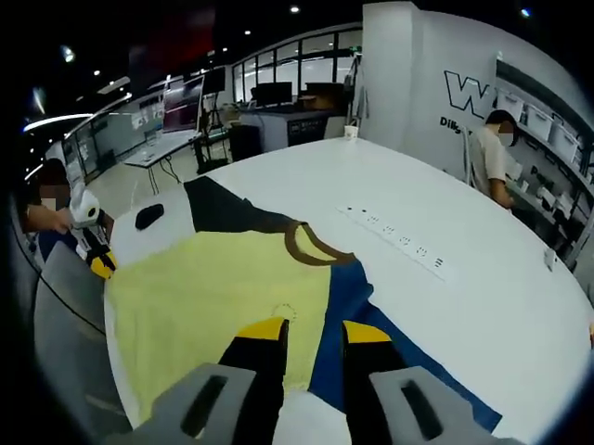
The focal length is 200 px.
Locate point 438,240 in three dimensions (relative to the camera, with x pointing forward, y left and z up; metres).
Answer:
(0.365, -0.291, -0.025)

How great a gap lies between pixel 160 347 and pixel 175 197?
1.434 feet

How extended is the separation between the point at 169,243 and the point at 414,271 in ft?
1.594

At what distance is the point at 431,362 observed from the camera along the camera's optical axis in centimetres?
17.8

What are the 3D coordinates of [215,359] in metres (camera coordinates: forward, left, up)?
(0.187, 0.115, -0.163)

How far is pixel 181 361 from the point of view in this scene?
17.5 cm

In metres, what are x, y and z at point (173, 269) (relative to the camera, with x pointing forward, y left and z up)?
(0.289, 0.242, -0.072)

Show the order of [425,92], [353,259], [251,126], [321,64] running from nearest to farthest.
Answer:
[353,259] → [425,92] → [251,126] → [321,64]

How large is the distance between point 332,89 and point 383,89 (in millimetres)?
722

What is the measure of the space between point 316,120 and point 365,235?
2113mm

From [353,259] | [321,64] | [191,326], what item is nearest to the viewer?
[191,326]

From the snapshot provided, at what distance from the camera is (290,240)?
1.147 feet

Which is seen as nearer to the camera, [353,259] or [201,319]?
[201,319]

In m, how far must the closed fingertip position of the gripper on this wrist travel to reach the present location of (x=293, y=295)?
0.146

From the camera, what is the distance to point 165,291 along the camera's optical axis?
0.831 feet

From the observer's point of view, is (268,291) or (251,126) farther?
(251,126)

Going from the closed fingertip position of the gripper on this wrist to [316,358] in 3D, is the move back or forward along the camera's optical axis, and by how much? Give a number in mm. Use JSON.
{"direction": "forward", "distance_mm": 70}

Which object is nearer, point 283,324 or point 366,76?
point 283,324

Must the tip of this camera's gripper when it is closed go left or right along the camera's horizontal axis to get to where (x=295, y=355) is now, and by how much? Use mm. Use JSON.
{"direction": "left", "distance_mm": 25}

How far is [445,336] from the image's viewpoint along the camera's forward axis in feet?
0.673

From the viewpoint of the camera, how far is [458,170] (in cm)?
176.7

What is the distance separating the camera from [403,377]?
4.9cm

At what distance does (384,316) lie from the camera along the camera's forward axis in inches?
9.25

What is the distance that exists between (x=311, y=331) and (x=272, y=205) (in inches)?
11.86

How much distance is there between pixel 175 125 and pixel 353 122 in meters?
2.111

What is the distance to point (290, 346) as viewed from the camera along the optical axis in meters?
0.209

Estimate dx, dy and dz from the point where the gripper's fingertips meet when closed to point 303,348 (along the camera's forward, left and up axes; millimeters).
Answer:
(80, 16, -89)
